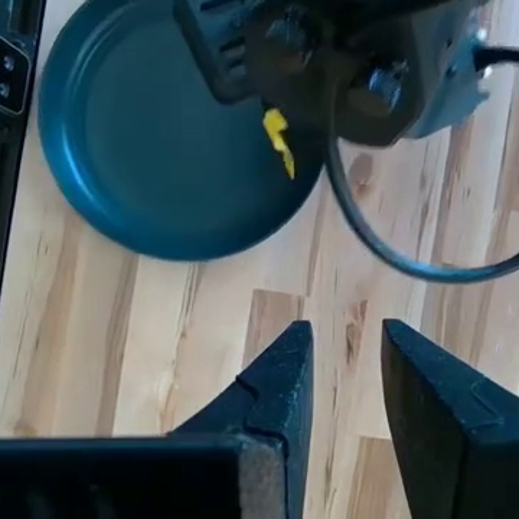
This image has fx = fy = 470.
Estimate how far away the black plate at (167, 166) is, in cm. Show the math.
Real span ≈ 19.1 cm
Opposite edges: (55, 44), (267, 235)
Span in pixels = √((267 − 55)² + (235 − 44)²) = 285 px
Distance = focal length × real span ÷ span in pixels = 470 × 19.1 ÷ 285 = 31.5 cm
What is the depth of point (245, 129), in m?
0.345
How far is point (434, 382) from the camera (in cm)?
7.4
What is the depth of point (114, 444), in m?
0.035
